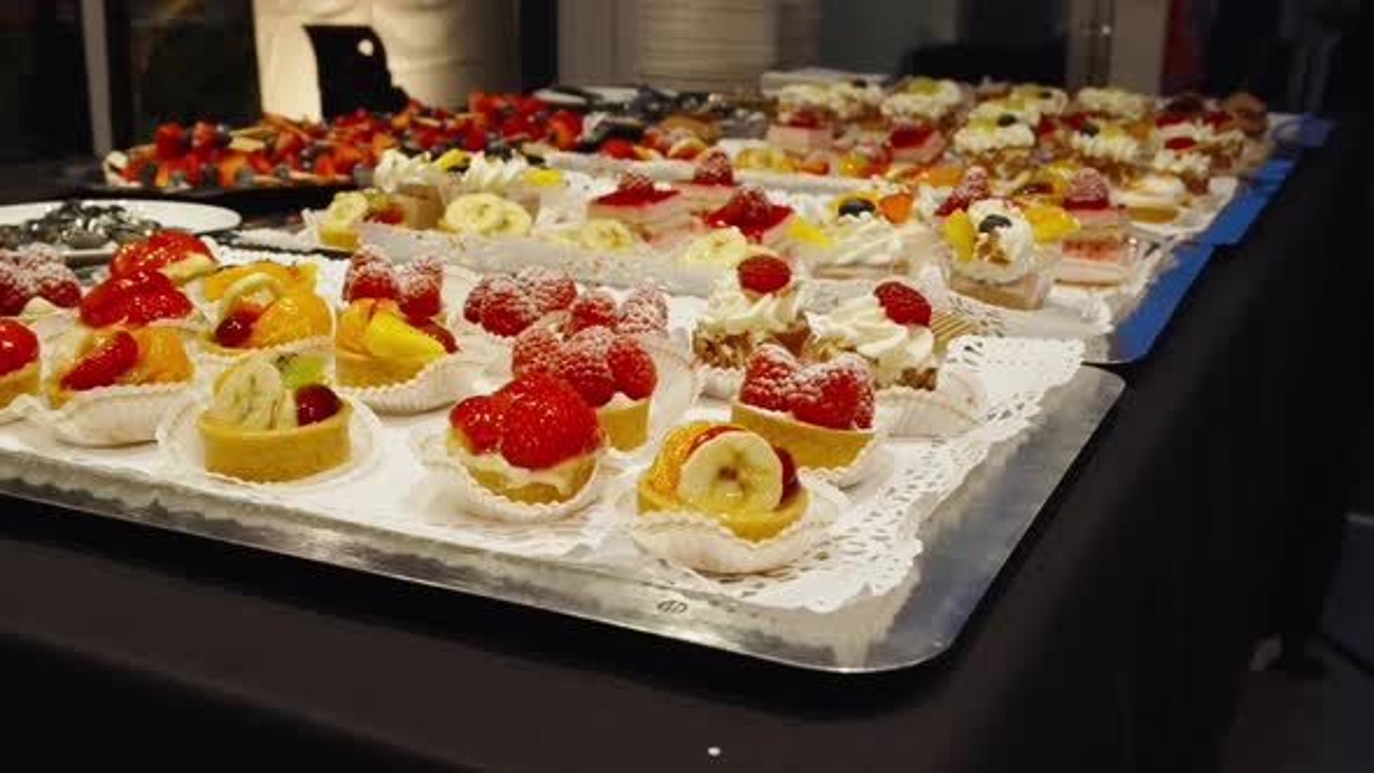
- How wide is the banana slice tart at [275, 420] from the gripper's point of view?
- 1.7 in
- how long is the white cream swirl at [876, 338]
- 1.5 in
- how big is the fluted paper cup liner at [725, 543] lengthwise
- 2.0 in
